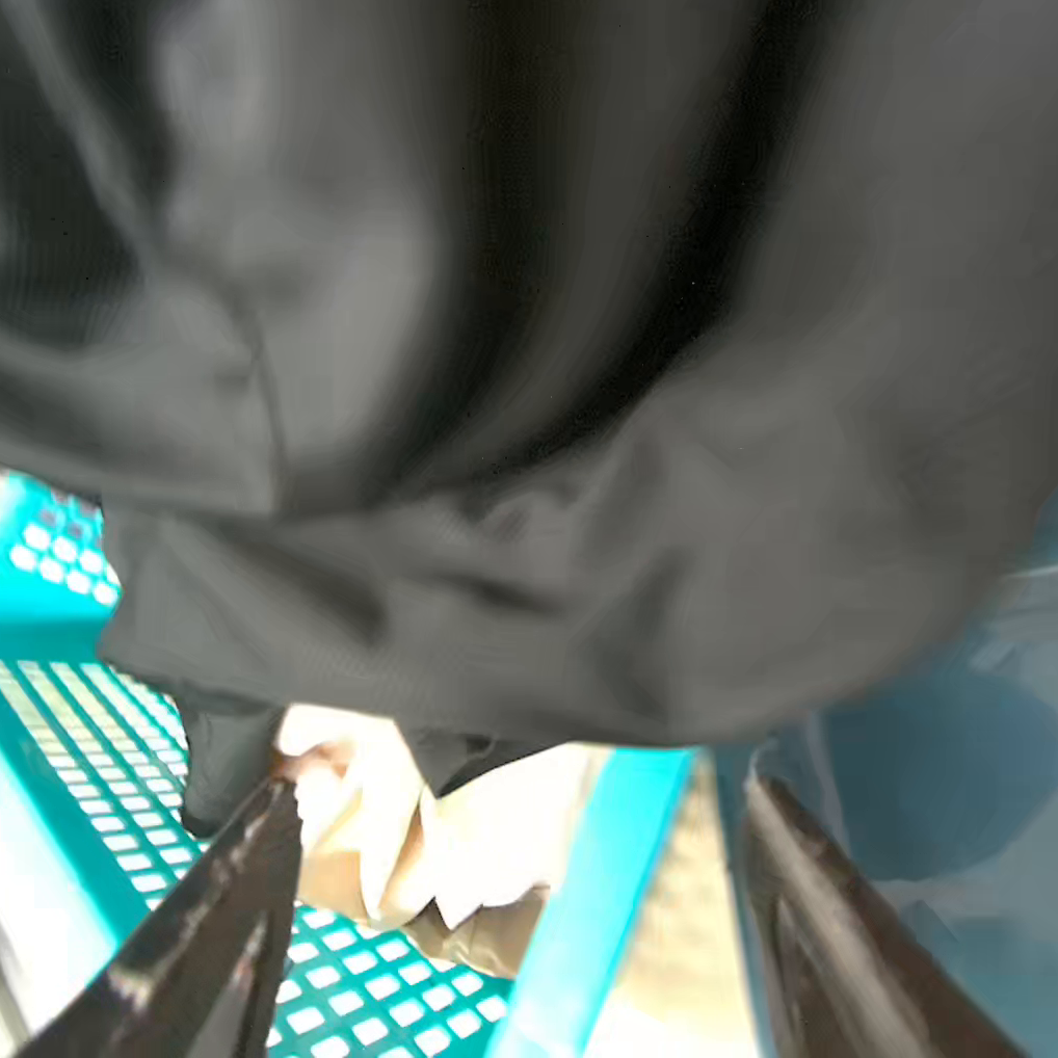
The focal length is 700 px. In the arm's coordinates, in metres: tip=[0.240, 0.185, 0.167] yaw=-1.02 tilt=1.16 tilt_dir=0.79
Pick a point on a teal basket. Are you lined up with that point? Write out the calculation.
Teal basket: pixel (86, 735)
Where the gripper would land if lowered vertically: (776, 916)
Error right in the picture ≈ -0.246 m
Error up in the picture ≈ 0.060 m
Picture right, in the arm's axes = (cos(yaw), sin(yaw)) = (cos(-1.02), sin(-1.02)) = (0.523, -0.852)
Picture up, in the arm's axes = (-sin(yaw), cos(yaw)) = (0.852, 0.523)
Move = error right * picture right + error up * picture up = -0.246 * (0.523, -0.852) + 0.060 * (0.852, 0.523) = (-0.078, 0.241) m
New position = tip + move = (0.240, 0.185) + (-0.078, 0.241) = (0.162, 0.426) m
Length of the move = sqrt((-0.078)^2 + 0.241^2) = 0.253 m
Lined up (within 0.02 m)? 0.253 >= 0.02, so no
